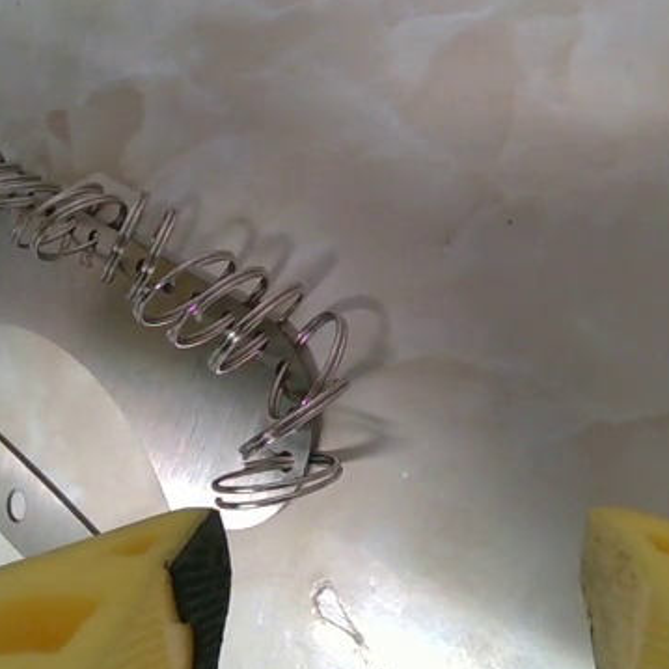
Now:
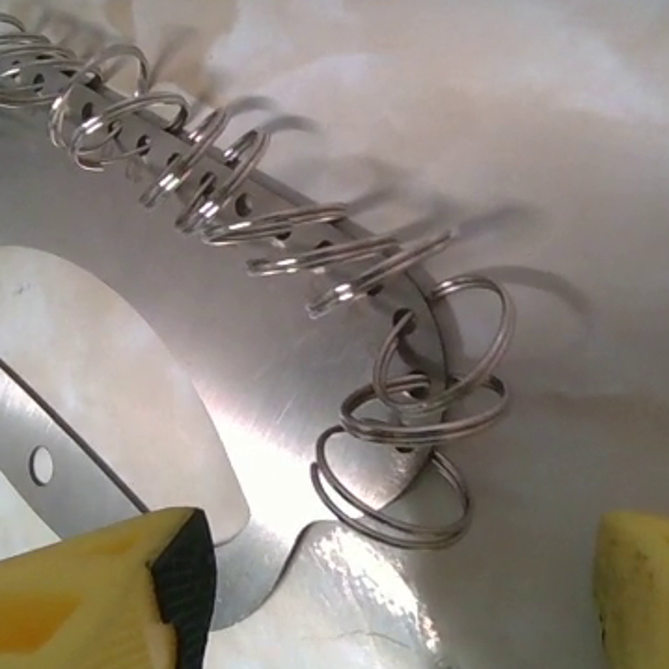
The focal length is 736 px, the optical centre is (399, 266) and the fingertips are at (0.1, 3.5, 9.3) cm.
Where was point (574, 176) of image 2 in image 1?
[376, 206]
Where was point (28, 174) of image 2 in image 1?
[3, 263]
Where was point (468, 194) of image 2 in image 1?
[308, 230]
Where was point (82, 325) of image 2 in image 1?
[43, 375]
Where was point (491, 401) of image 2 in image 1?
[335, 386]
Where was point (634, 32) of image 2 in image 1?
[407, 99]
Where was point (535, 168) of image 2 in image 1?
[350, 204]
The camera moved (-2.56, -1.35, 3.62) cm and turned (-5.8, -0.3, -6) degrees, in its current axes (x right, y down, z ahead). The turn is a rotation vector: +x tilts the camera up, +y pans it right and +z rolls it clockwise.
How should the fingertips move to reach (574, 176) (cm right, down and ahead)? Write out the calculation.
Same point in image 1: (376, 206)
Lens distortion: small
Without the rotation = (376, 206) rotated by (5.8, 0.3, 6) degrees = (390, 128)
Parallax in x = 390 - 574 = -184 px
Pixels from centre = 390 - 399 = -9 px
Depth = (focal length · move right - pixels from centre · move ahead) / parallax = (736 · (-2.56) - (-9) · 3.62) / (-184) = (-1884.16 - (-32.58)) / (-184) = -1851.58 / (-184) = 10.1 cm
Right of the camera = (x - centre x) · depth / focal length = (574 - 399) · 10.1 / 736 = 2.4 cm
Down from the camera = (y - centre y) · depth / focal length = (176 - 266) · 10.1 / 736 = -1.2 cm
Offset = (right, down, depth) - fingertips = (2.4, -1.2, 10.1) - (0.1, 3.5, 9.3) = (2.3, -4.7, 0.8) cm
If I closed now, would that point be between the fingertips? no
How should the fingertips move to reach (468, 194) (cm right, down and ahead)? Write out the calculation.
Same point in image 1: (308, 230)
Lens distortion: small
Without the rotation = (308, 230) rotated by (5.8, 0.3, 6) degrees = (319, 146)
Parallax in x = 319 - 468 = -149 px
Pixels from centre = 319 - 399 = -80 px
Depth = (focal length · move right - pixels from centre · move ahead) / parallax = (736 · (-2.56) - (-80) · 3.62) / (-149) = (-1884.16 - (-289.6)) / (-149) = -1594.56 / (-149) = 10.7 cm
Right of the camera = (x - centre x) · depth / focal length = (468 - 399) · 10.7 / 736 = 1.0 cm
Down from the camera = (y - centre y) · depth / focal length = (194 - 266) · 10.7 / 736 = -1.0 cm
Offset = (right, down, depth) - fingertips = (1.0, -1.0, 10.7) - (0.1, 3.5, 9.3) = (0.9, -4.5, 1.4) cm
If I closed now, would that point be between the fingertips? no
